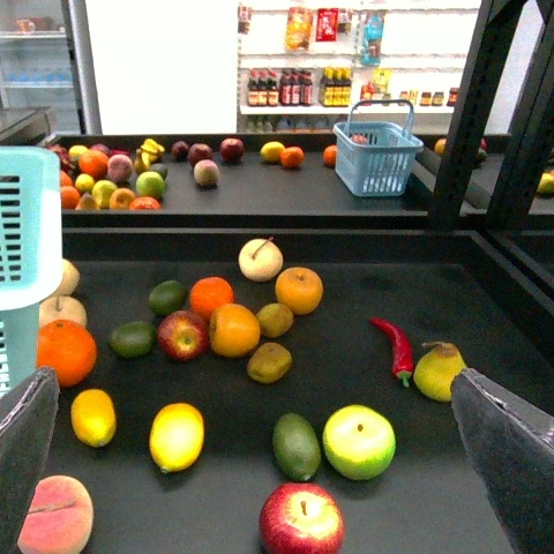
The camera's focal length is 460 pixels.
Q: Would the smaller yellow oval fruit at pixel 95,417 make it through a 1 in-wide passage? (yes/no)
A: No
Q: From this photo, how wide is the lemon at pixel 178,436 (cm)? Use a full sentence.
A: A grasp on the lemon at pixel 178,436 requires a jaw opening of about 6.9 cm.
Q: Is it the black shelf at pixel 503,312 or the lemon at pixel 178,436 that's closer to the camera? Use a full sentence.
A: Between the lemon at pixel 178,436 and the black shelf at pixel 503,312, the nearer to the camera turns out to be the lemon.
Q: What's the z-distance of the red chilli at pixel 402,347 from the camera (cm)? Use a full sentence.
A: The distance from the camera to the red chilli at pixel 402,347 is 73.7 cm.
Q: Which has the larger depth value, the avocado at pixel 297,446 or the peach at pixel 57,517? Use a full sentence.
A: Between the avocado at pixel 297,446 and the peach at pixel 57,517, the one lying at greater depth is the avocado.
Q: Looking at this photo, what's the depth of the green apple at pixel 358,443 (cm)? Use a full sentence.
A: The camera sees the green apple at pixel 358,443 at a depth of 53.8 cm.
